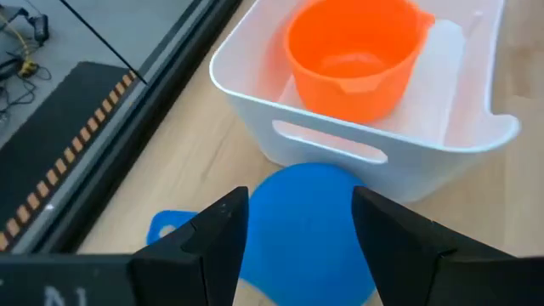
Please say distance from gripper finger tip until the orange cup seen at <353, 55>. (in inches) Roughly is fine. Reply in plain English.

The gap from the gripper tips to the orange cup seen at <353, 55> is around 6in.

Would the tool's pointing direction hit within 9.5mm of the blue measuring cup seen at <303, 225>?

no

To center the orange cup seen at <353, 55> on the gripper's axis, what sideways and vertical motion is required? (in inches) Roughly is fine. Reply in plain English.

The alignment correction needed for the orange cup seen at <353, 55> in the end effector's frame is 2in to the right and 2in up.

